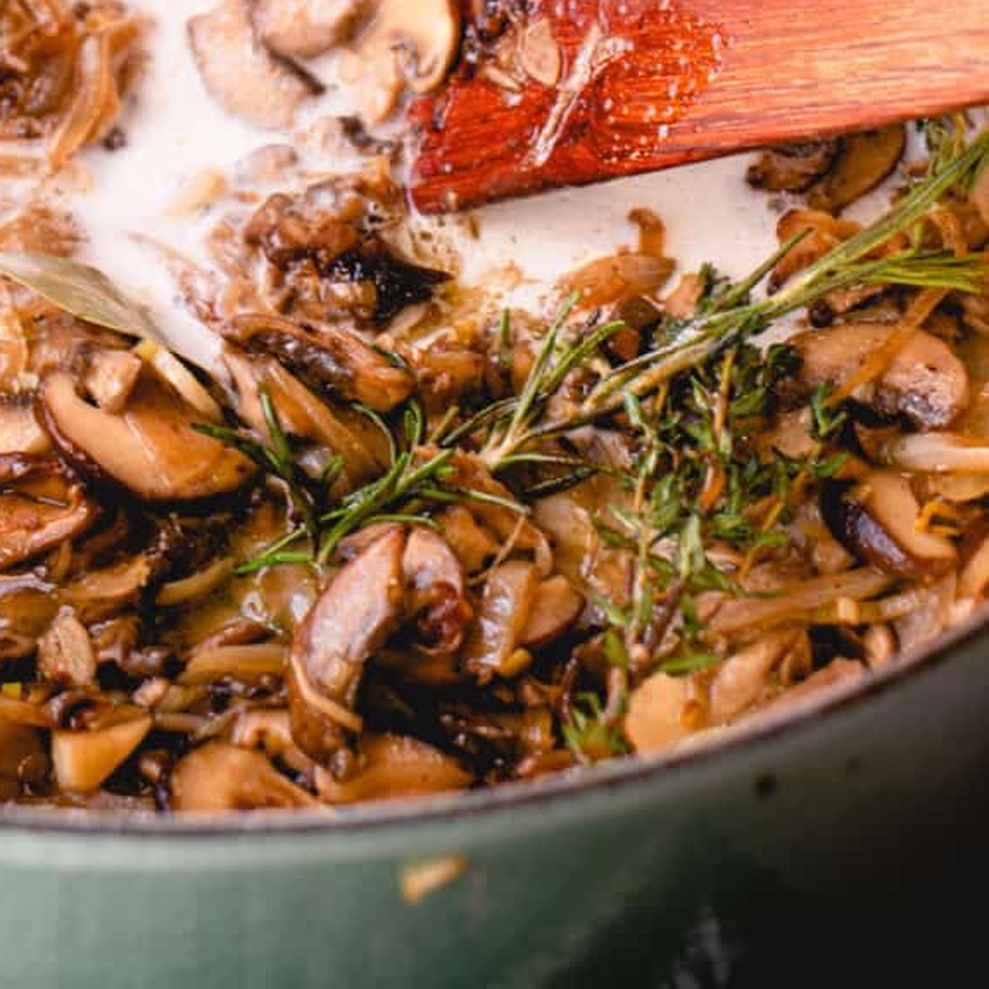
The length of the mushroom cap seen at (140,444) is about 4 cm.
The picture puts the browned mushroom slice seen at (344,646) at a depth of 48 cm.
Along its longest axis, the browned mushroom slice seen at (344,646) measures 4 cm.
